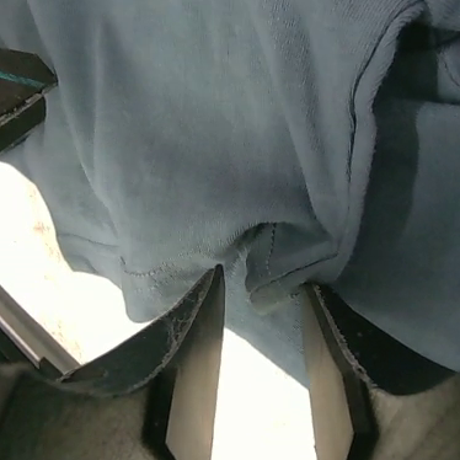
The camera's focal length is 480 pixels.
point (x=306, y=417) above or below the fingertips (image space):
Below
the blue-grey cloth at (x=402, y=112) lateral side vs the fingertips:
Right
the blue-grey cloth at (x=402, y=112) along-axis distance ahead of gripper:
1.2 cm
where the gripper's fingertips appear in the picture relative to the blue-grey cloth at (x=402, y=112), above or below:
Below
